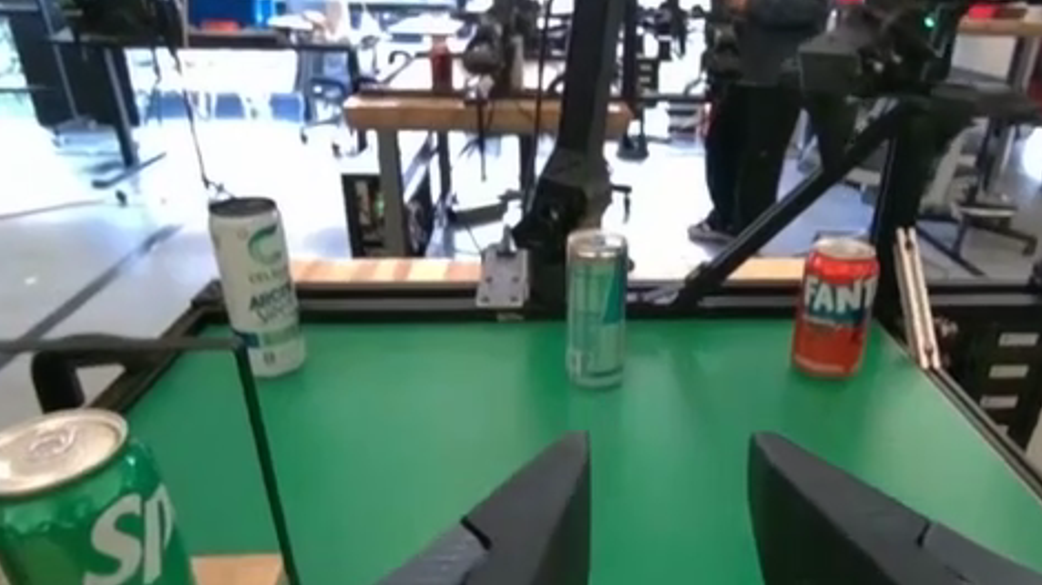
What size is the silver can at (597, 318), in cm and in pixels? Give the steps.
Actual size ~ 14.1 cm
Opposite edges: (597, 231), (597, 386)
Apparent size = 386 - 231 = 155 px
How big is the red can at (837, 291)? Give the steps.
Actual size ~ 13.6 cm
Opposite edges: (823, 375), (847, 237)
Apparent size = sqrt((847 - 823)**2 + (375 - 237)**2) = 140 px
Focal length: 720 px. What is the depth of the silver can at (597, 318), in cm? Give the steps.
Depth = focal length * actual size / apparent size = 720 * 14.1 / 155 = 65.5 cm
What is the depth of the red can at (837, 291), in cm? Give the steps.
Depth = focal length * actual size / apparent size = 720 * 13.6 / 140 = 69.9 cm
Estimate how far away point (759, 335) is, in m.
0.791
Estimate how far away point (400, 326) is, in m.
0.769
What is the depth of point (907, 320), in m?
0.748
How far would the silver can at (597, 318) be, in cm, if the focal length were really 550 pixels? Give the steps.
Depth = focal length * actual size / apparent size = 550 * 14.1 / 155 = 50.0 cm
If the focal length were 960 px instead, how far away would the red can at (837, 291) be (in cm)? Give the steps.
Depth = focal length * actual size / apparent size = 960 * 13.6 / 140 = 93.3 cm
